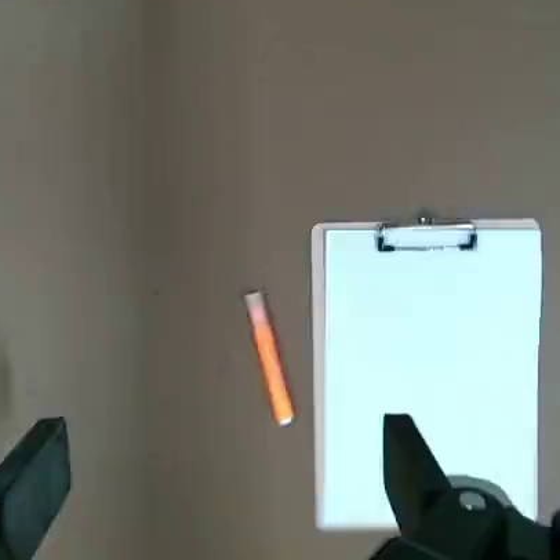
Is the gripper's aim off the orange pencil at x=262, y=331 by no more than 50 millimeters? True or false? False.
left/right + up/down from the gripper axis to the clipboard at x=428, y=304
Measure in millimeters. right by 173; down by 59
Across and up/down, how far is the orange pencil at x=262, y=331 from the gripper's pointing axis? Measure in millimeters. right by 10; down by 86
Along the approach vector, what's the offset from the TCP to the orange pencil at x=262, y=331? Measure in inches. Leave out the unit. 14.2
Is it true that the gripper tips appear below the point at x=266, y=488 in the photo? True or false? False.
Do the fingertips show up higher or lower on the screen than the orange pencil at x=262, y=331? Lower.
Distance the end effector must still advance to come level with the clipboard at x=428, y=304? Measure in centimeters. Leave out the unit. 36.4
